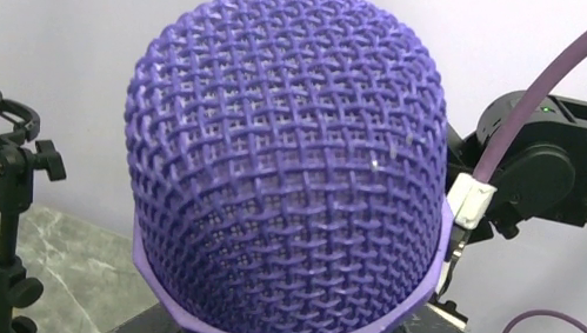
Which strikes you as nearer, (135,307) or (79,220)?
(135,307)

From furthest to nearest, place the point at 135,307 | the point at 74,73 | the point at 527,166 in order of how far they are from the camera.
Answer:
1. the point at 74,73
2. the point at 135,307
3. the point at 527,166

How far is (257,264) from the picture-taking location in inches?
2.64

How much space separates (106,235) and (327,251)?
24.64 inches

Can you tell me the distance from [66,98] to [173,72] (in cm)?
61.2

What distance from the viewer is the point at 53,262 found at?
0.574 meters

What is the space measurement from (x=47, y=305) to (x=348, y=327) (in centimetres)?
53.3

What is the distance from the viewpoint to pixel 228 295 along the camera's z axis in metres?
0.071

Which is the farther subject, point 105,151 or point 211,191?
point 105,151

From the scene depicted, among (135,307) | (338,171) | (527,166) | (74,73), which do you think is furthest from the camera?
(74,73)

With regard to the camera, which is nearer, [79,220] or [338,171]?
[338,171]

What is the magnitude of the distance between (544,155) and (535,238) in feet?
1.405

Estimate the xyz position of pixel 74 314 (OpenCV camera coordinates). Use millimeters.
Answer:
(-224, 153, 525)

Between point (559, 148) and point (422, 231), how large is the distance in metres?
0.225

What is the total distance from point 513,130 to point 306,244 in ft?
0.767

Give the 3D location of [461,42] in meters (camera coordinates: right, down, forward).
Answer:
(0.181, -0.132, 0.544)

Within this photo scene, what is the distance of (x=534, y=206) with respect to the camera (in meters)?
0.271

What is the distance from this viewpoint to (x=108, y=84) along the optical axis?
0.613 metres

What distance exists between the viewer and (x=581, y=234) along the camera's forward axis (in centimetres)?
62.4

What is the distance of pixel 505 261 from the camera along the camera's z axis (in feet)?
2.138

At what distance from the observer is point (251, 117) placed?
6.8 cm

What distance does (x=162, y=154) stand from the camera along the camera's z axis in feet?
0.229

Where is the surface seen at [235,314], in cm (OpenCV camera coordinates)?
(-0.8, 2.1, 7.2)
